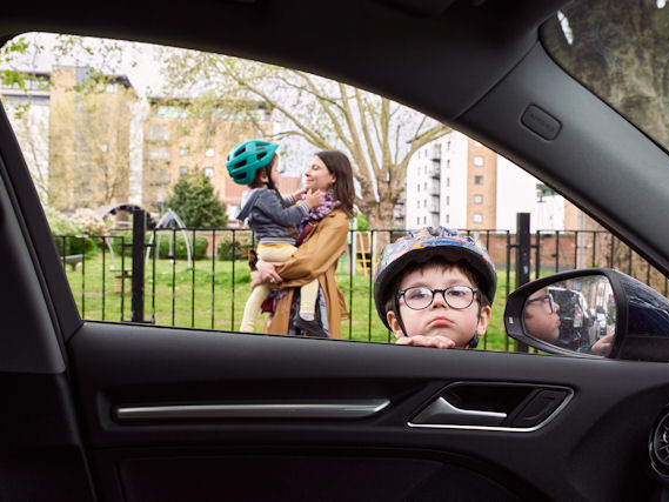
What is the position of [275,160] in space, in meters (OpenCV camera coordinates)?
(-0.43, -0.67, 4.40)

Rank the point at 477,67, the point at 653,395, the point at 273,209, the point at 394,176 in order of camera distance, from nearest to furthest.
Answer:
the point at 477,67 → the point at 653,395 → the point at 273,209 → the point at 394,176

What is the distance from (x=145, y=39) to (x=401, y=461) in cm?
108

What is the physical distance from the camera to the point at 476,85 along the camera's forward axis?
1109 mm

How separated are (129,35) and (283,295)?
3076mm

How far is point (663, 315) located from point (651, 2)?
65cm

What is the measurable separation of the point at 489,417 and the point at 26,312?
1098 mm

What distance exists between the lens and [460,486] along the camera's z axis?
1.41 m

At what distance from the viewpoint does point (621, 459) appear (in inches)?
51.2

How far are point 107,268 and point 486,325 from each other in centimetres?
706

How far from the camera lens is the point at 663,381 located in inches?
50.8

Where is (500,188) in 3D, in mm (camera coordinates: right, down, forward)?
(1968, -739, 7080)

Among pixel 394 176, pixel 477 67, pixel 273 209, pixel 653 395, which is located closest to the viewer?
pixel 477 67

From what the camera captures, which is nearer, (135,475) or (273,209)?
(135,475)

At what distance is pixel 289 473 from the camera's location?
1411mm

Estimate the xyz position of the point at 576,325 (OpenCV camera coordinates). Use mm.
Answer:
(562, 172, 1383)

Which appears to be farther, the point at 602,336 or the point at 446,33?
the point at 602,336

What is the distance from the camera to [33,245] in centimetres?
143

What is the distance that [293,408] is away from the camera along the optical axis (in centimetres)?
143

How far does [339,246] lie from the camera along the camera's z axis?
4.21 metres

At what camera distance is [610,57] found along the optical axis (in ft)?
4.10

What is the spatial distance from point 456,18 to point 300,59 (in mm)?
305

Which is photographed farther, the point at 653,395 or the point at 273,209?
the point at 273,209
